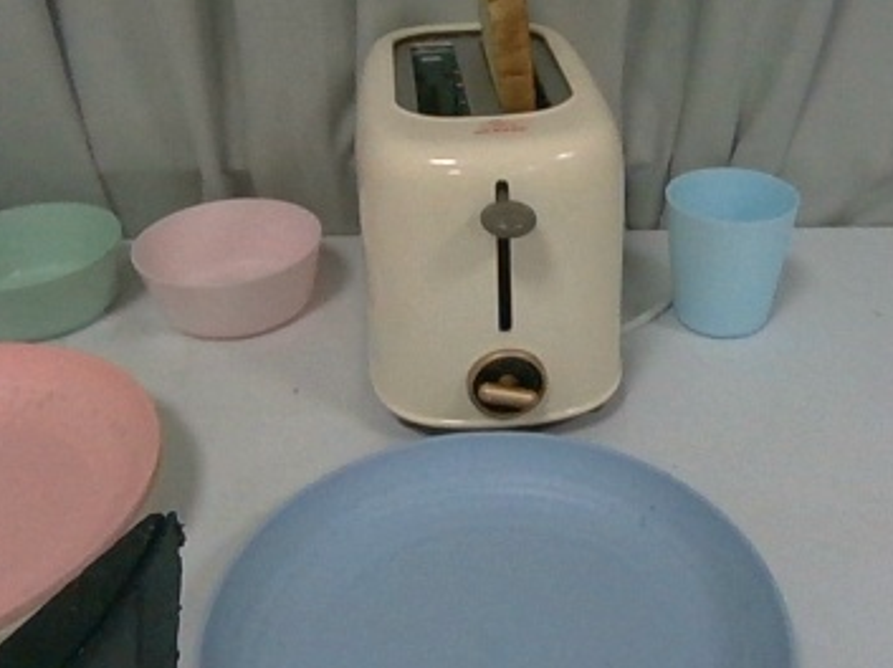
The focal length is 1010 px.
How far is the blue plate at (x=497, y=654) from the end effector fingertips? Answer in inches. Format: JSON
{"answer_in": 12.6}
